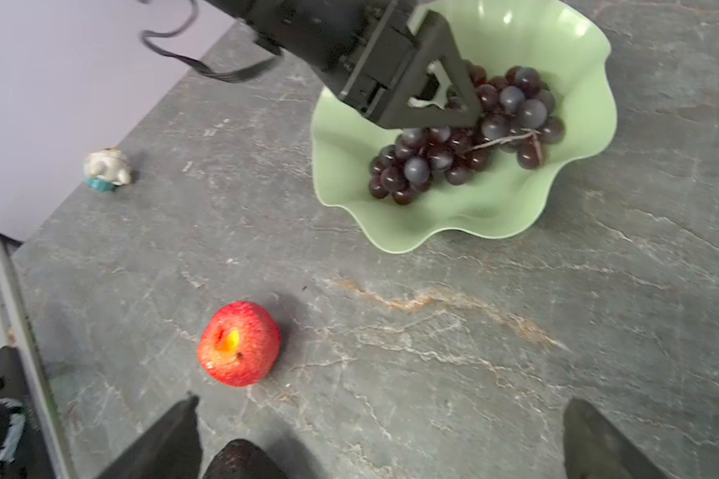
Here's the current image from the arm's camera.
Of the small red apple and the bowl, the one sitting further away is the bowl.
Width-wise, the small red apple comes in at 5.5 cm.
